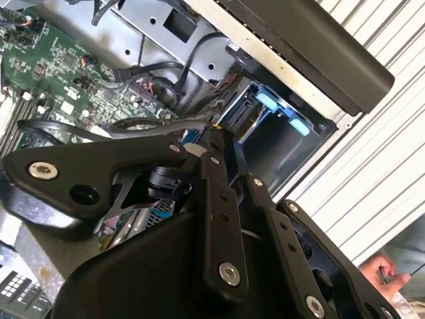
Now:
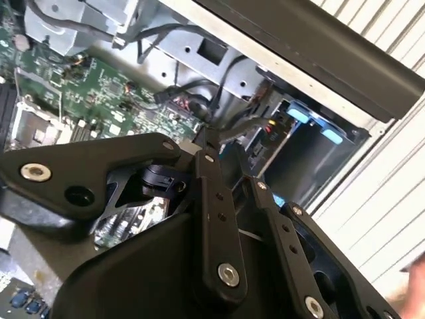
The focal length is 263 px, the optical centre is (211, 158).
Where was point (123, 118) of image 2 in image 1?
[78, 96]
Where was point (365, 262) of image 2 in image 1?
hidden
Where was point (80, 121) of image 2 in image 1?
[25, 93]
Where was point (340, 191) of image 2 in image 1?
[301, 191]
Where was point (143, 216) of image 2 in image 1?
hidden
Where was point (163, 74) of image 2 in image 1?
[127, 51]
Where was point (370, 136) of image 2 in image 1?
[337, 129]
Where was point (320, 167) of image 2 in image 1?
[285, 161]
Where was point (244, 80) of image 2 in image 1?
[212, 62]
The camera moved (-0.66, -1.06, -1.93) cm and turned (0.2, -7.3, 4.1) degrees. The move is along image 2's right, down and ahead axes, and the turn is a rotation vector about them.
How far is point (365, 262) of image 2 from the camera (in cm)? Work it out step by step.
Match in image 1: hidden, so can't triangulate
Estimated depth: about 43.2 cm
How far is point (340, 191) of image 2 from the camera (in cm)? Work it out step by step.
Match in image 1: (301, 191)
Lens distortion: small
Without the rotation = (301, 191) rotated by (-0.2, 7.3, -4.1) degrees = (343, 186)
Parallax in y = 186 - 191 = -5 px, too small to triangulate
Estimated depth: about 38.9 cm
